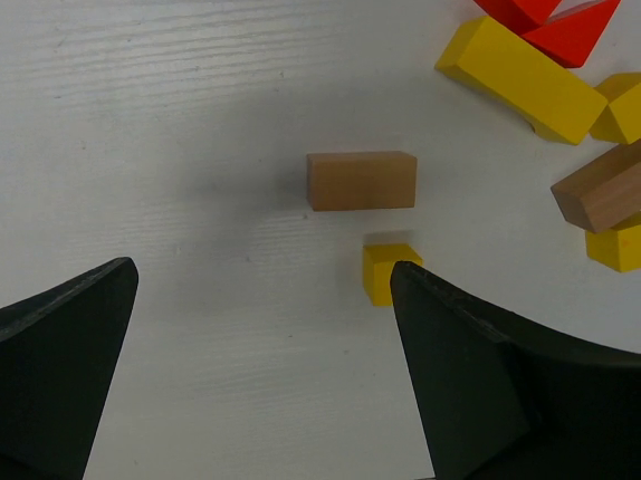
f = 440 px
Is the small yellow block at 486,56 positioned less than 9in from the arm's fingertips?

Yes.

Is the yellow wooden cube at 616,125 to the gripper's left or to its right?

Right.

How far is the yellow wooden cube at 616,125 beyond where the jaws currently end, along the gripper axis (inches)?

Around 3.4in.

